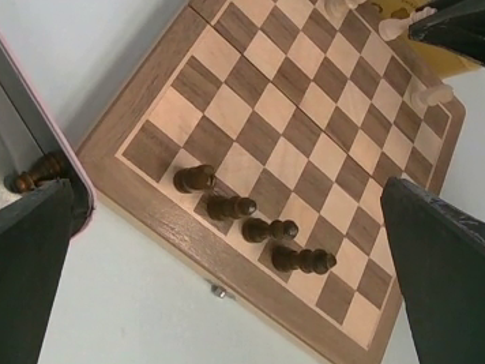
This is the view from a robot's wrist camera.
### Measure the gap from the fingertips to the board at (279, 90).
around 10.3 inches

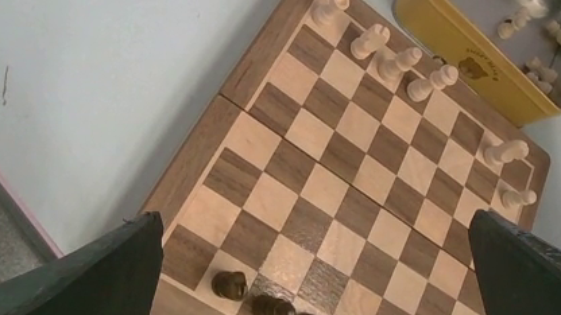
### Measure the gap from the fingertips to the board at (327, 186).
around 8.9 inches

